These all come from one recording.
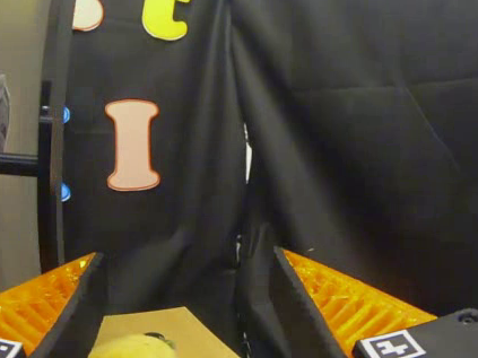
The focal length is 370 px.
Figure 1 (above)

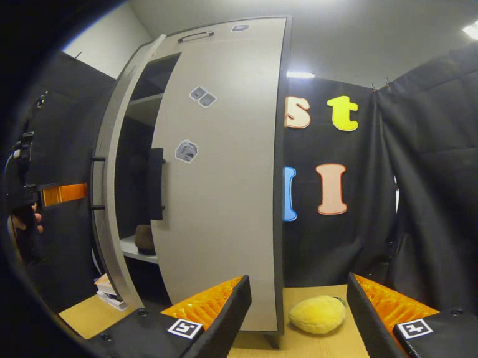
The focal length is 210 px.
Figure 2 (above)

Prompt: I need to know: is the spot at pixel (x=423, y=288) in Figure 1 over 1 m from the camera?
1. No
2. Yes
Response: 1

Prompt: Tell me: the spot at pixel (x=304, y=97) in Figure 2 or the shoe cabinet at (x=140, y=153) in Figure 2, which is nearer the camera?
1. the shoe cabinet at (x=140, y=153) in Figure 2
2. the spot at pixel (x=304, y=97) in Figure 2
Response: 1

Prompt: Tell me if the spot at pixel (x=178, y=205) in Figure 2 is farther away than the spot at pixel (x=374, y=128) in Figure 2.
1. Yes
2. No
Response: 2

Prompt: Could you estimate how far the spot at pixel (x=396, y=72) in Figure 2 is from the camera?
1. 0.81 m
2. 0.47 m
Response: 1

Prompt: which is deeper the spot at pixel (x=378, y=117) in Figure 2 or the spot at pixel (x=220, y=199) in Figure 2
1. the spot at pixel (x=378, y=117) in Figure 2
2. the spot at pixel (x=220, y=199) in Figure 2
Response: 1

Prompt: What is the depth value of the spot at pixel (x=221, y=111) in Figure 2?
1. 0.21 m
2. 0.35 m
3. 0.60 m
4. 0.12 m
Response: 2

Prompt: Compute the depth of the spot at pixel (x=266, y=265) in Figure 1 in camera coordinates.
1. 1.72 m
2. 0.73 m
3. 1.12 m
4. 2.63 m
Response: 3

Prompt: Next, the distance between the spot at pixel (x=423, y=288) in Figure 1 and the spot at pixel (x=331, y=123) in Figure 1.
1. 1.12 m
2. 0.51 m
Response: 2

